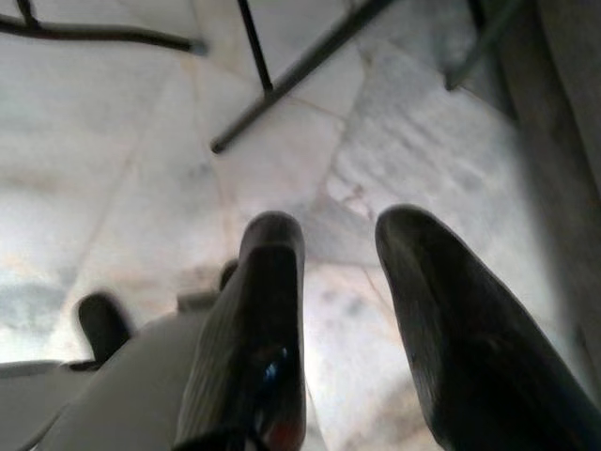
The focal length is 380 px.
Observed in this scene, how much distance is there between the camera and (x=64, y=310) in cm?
57.9

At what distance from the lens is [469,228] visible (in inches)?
25.95

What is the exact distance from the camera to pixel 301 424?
0.072 meters

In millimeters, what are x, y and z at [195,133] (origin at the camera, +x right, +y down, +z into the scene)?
(-169, -141, 609)

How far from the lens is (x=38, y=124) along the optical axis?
0.582 meters

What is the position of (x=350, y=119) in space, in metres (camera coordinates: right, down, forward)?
(0.082, -0.170, 0.633)

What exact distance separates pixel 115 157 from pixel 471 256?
62.4 centimetres

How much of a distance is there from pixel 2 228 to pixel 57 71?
0.253 m

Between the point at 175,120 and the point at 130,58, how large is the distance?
0.387 feet

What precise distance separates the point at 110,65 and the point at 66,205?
22.9 centimetres

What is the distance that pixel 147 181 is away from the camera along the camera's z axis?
0.593 m

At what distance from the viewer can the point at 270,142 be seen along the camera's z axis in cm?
61.6

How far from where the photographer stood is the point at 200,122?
0.609 meters

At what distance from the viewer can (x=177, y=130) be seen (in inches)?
23.92

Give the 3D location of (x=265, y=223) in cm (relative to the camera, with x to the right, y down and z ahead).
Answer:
(-0.8, 0.0, 8.7)

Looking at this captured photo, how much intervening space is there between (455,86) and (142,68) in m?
0.522

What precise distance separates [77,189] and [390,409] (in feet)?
1.972

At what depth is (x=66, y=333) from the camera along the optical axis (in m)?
0.578
